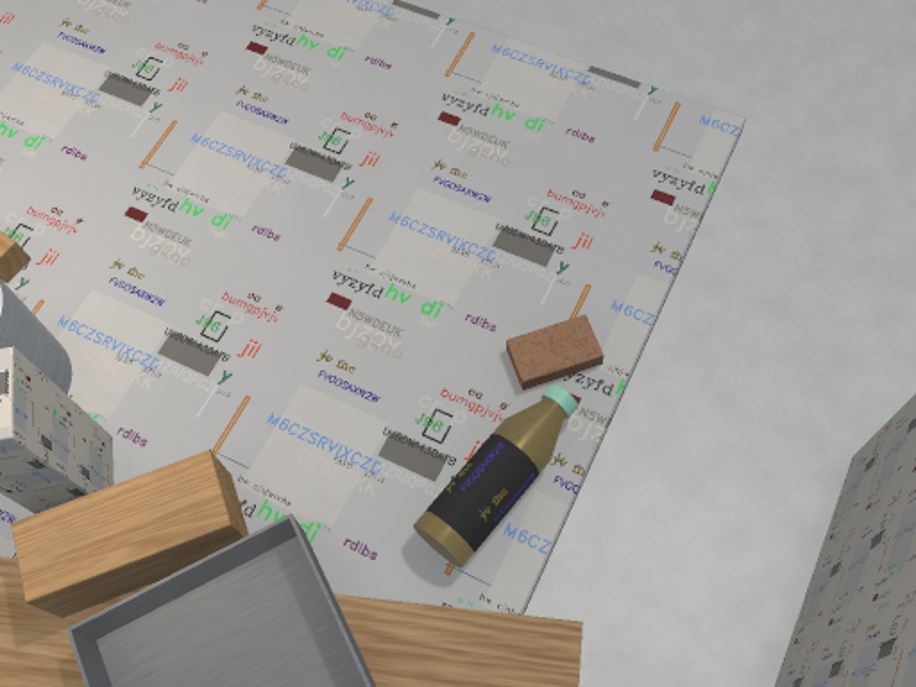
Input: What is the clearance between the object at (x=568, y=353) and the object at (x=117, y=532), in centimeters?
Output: 26.5
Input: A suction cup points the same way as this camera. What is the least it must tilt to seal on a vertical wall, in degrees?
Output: 65
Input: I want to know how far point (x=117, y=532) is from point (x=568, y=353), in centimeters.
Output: 40.2
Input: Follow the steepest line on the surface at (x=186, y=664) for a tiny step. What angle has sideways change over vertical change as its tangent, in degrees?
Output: 90
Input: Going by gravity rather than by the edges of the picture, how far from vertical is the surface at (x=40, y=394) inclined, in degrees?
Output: 0
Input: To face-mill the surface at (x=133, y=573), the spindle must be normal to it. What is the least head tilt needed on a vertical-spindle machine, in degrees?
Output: 90
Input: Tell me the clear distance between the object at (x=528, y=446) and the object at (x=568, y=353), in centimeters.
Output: 1.5
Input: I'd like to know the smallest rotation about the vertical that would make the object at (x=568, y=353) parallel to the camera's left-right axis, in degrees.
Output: 19
